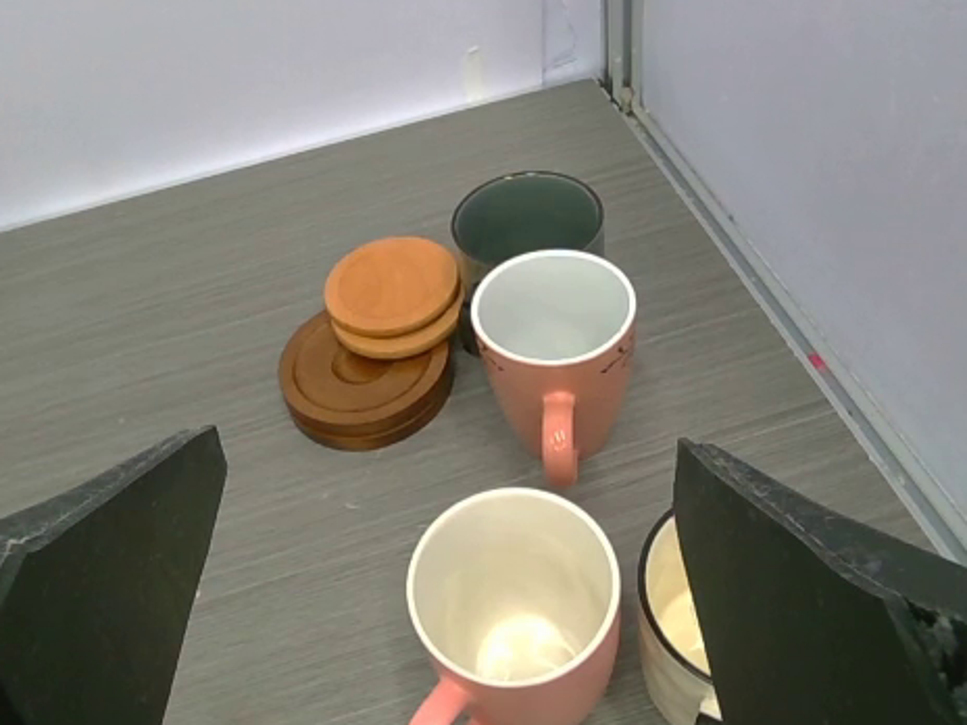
> For the beige mug at 674,661 to have a larger x coordinate than the pink mug at 511,573, which way must the x-axis increase across the image: right or left?
right
> If a pan meant to centre the beige mug at 674,661 went the right way but far too far, which edge of the view would the beige mug at 674,661 drift toward, right or left?
left
